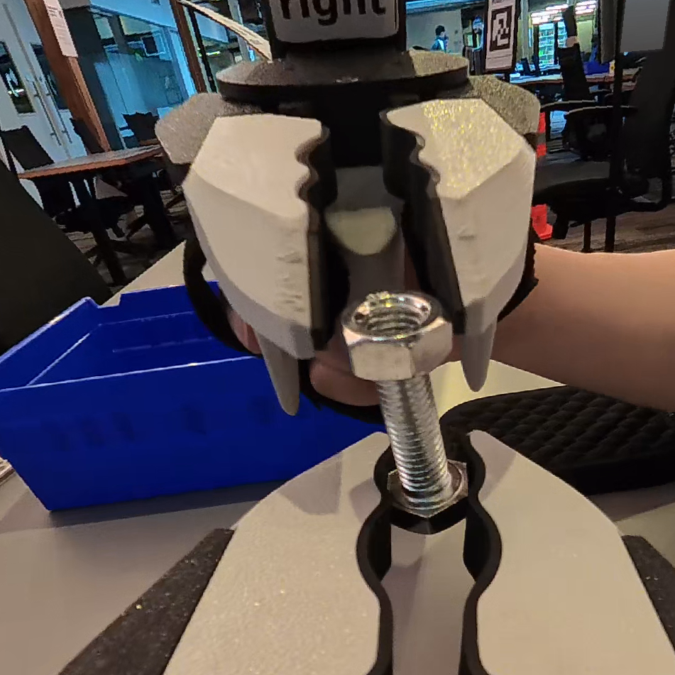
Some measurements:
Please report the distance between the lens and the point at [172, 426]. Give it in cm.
approximately 40.5 cm
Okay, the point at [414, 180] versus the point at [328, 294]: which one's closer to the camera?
the point at [328, 294]
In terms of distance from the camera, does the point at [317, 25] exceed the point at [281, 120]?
yep
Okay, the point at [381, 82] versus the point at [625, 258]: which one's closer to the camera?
the point at [381, 82]
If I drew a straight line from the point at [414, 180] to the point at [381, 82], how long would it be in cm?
approximately 5.8 cm
